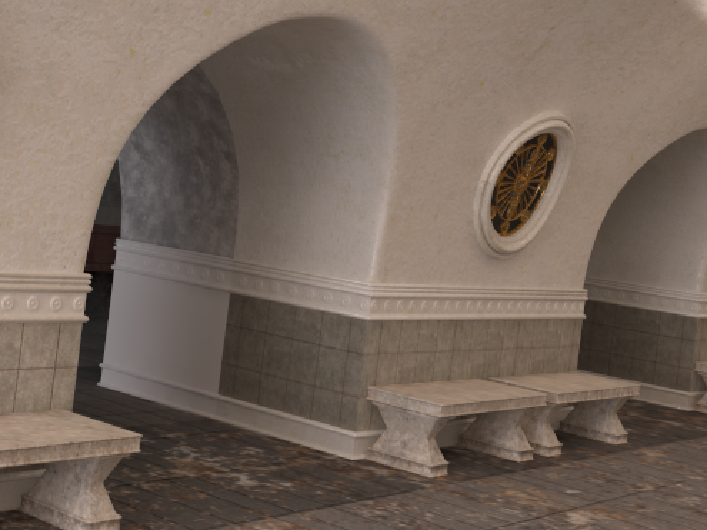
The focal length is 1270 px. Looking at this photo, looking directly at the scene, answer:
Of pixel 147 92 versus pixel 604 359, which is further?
pixel 604 359

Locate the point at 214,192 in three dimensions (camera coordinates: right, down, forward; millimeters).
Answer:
(-1073, -562, 9777)

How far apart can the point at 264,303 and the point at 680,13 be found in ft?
12.5

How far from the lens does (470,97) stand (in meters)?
8.97

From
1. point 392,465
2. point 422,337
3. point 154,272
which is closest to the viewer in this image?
point 392,465

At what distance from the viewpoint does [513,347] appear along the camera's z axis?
1069cm

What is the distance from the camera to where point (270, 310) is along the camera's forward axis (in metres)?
9.46

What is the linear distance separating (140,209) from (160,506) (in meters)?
3.76

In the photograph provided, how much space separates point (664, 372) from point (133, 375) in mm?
6317

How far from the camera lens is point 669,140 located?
462 inches

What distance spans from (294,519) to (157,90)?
249 centimetres

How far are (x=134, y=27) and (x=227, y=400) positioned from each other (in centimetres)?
401

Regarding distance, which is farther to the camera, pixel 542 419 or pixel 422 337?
pixel 542 419

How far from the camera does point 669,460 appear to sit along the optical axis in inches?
423

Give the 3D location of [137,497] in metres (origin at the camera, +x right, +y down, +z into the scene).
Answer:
(-1.21, 1.30, 7.13)

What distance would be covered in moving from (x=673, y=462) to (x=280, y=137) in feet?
13.8

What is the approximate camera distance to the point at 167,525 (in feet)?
21.9

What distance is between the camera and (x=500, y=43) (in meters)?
8.73

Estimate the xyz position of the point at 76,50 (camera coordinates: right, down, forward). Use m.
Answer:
(-1.37, -1.06, 6.13)

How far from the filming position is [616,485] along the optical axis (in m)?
9.44

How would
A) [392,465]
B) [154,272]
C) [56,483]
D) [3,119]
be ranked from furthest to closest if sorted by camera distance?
1. [154,272]
2. [392,465]
3. [56,483]
4. [3,119]

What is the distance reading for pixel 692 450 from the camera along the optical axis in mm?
11373
